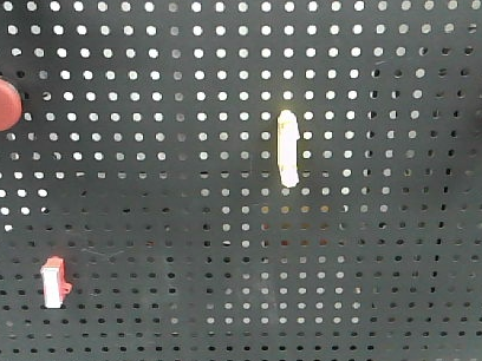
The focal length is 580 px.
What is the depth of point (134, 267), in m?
0.48
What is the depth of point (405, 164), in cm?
44.6
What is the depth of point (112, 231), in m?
0.47
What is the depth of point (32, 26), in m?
0.40
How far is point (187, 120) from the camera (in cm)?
42.9
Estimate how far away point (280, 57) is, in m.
0.41
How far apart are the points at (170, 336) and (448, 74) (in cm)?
31.9
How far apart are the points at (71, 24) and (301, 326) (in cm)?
30.8
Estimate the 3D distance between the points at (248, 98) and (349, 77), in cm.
7.4
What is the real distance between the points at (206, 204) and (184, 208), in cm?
1.7
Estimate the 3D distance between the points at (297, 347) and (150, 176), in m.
0.21
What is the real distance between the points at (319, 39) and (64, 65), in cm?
18.1
